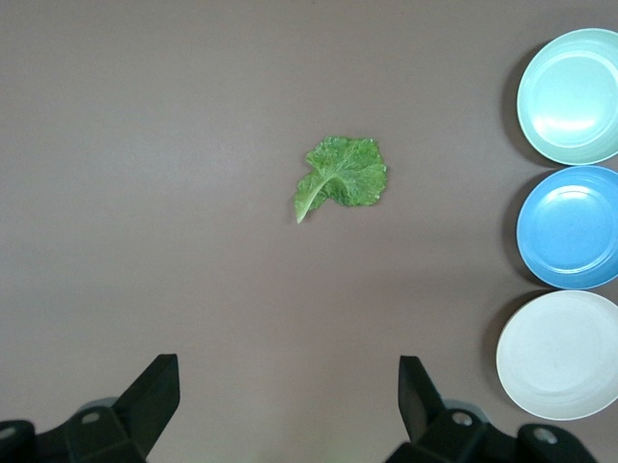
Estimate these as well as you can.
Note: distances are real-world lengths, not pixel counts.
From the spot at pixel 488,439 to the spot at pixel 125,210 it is 649 mm.
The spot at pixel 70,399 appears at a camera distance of 676 mm.
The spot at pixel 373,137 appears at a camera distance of 601 mm.
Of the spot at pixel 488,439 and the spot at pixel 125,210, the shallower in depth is the spot at pixel 488,439.
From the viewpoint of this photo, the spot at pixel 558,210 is 593 mm away.
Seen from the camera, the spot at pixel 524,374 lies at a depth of 628 mm.
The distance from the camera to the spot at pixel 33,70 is 605 mm.
